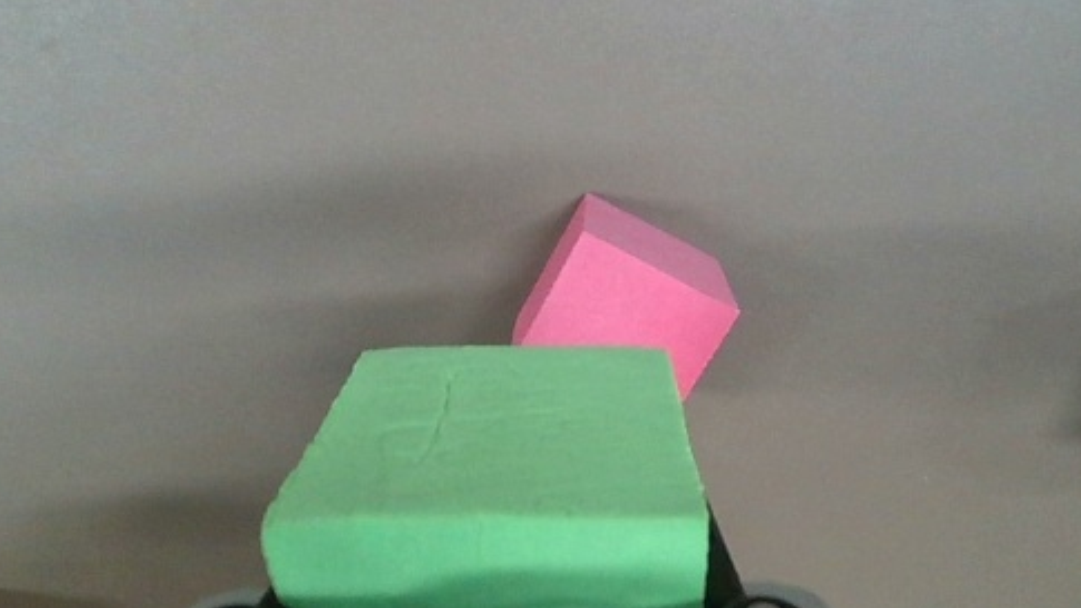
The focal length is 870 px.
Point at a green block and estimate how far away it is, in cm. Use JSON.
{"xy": [489, 524], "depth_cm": 11.2}
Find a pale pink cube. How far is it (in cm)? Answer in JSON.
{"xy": [622, 283], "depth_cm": 28.4}
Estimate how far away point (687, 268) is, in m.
0.305
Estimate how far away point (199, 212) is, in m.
0.346
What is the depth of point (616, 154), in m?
0.334
